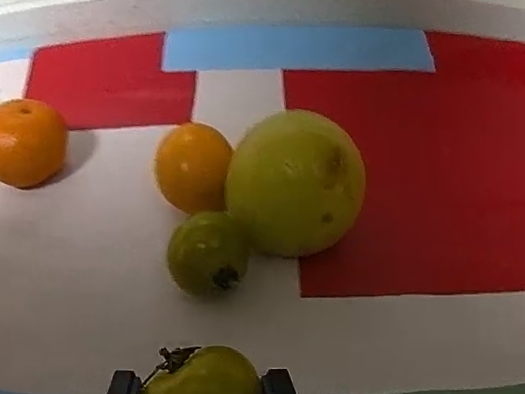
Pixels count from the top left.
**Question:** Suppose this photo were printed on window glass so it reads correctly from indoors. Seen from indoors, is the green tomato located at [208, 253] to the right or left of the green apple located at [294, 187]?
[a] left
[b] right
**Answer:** [a] left

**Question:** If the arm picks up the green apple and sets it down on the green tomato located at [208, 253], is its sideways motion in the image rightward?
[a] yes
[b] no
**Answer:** [b] no

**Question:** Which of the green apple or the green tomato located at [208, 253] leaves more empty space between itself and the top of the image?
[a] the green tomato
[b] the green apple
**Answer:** [a] the green tomato

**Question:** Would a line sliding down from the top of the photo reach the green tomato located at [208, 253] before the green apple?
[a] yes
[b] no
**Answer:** [b] no

